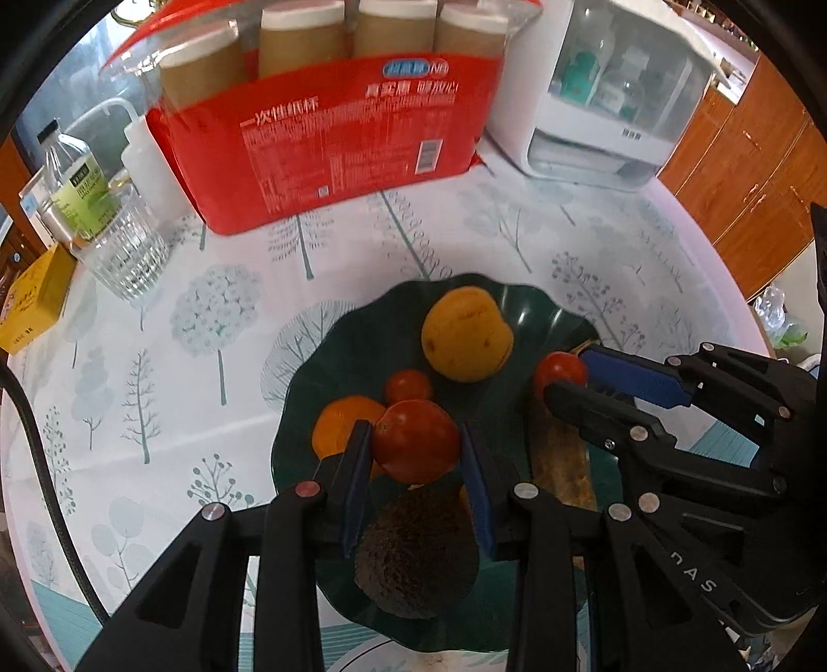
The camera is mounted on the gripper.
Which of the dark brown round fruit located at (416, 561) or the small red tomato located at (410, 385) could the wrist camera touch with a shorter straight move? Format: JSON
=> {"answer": "the dark brown round fruit"}
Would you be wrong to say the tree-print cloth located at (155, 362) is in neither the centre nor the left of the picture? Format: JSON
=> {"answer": "yes"}
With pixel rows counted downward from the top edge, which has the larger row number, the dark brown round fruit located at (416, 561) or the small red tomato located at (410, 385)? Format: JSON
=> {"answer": "the dark brown round fruit"}
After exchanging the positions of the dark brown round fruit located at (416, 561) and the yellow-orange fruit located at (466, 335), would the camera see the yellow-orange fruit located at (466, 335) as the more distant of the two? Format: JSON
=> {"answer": "no"}
